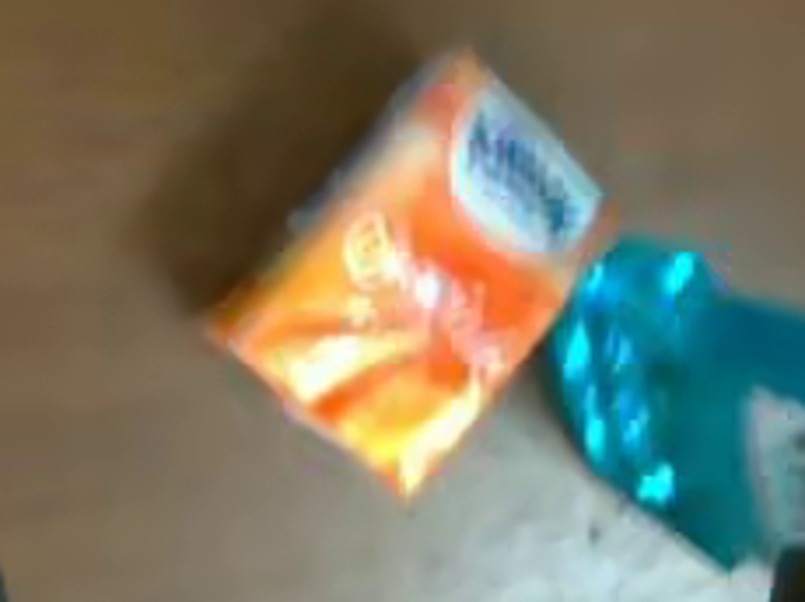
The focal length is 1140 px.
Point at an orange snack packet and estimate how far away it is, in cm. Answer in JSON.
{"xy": [390, 316], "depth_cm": 22.1}
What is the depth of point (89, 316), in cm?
22.9
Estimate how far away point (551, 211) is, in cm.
23.3
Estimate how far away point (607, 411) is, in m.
0.260
